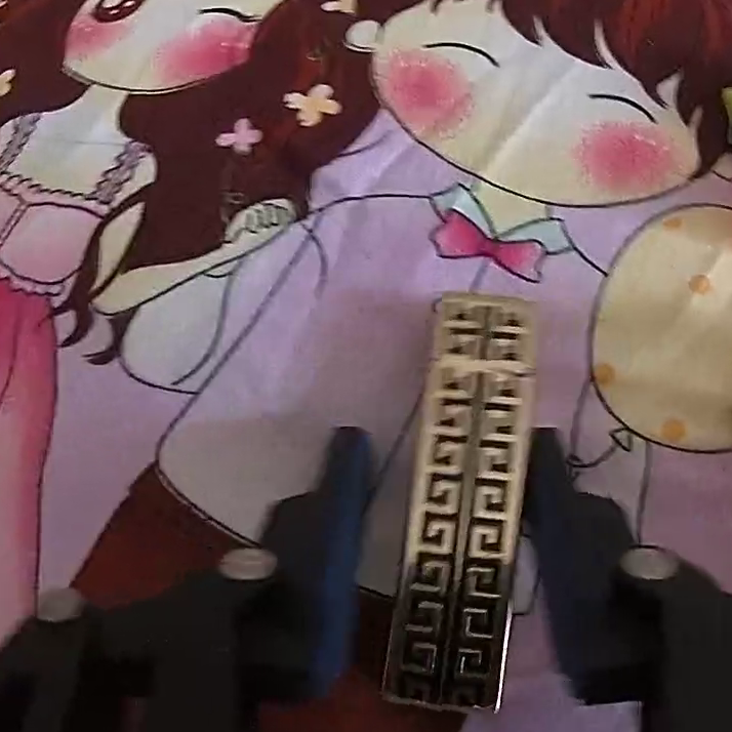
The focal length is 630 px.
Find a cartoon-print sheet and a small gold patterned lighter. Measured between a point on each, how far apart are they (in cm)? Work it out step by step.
Cartoon-print sheet: at (148, 176), depth ≈ 14.5 cm
Small gold patterned lighter: at (450, 629), depth ≈ 9.5 cm
Gap in the image plane ≈ 11.4 cm
Depth gap = 14.5 − 9.5 = 5.0 cm
Distance = √(gap in the image plane² + depth gap²) = √(11.4² + 5.0²) = 12.4 cm
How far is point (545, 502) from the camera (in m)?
0.099
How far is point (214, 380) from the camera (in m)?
0.123
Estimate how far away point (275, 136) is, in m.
0.152
